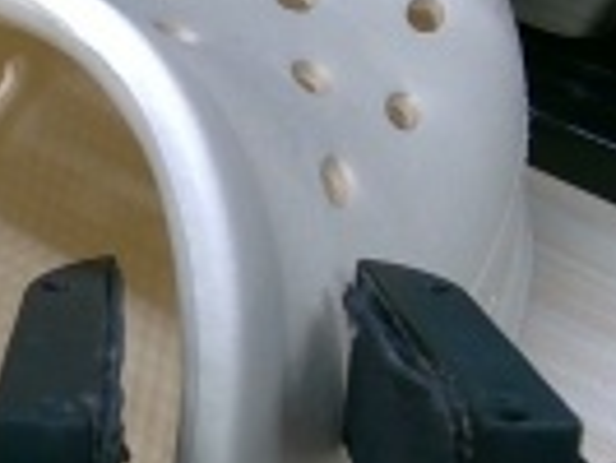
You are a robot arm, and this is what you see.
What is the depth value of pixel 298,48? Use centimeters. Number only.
15.7

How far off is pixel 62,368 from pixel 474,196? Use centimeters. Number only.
10.2

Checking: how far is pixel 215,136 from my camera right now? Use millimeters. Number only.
87

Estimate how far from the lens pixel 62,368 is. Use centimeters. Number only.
8.0

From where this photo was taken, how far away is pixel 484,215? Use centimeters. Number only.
17.1

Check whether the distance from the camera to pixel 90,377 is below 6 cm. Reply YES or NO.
NO.

